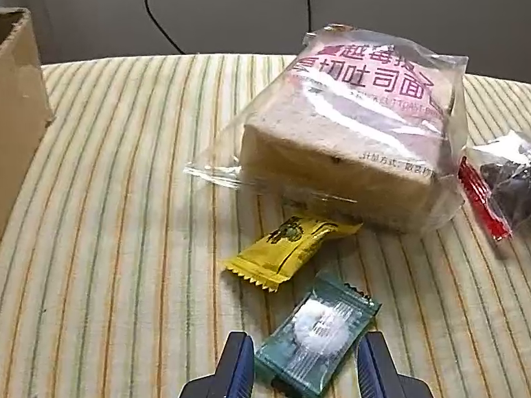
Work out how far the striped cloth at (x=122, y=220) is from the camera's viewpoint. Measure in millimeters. 157
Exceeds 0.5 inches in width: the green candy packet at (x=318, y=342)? yes
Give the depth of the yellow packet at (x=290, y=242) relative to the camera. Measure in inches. 5.8
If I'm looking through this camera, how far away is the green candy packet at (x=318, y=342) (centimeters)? 13.2
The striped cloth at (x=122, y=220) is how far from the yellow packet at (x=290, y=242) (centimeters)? 6.9
